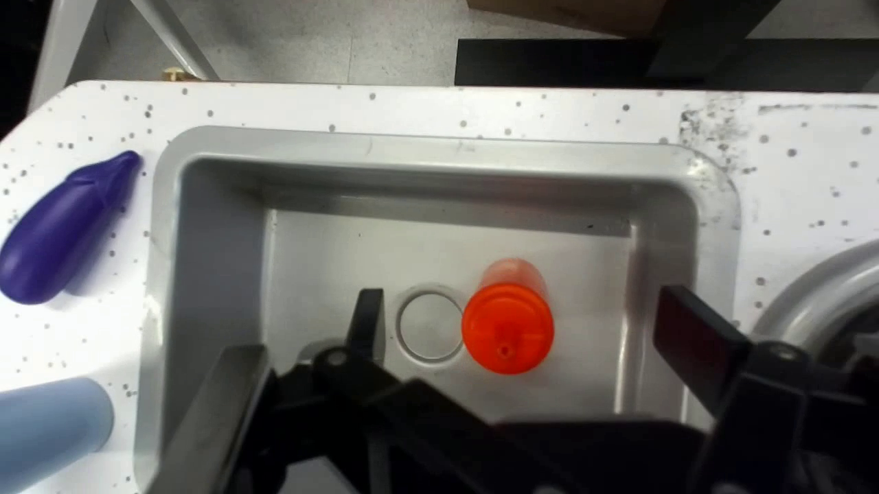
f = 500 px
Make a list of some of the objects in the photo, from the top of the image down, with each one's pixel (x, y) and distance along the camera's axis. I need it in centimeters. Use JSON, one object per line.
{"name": "gray sink basin", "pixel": [272, 239], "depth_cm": 30.5}
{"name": "purple toy eggplant", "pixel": [49, 244], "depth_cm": 24.2}
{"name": "blue cup", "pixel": [44, 428], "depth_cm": 23.5}

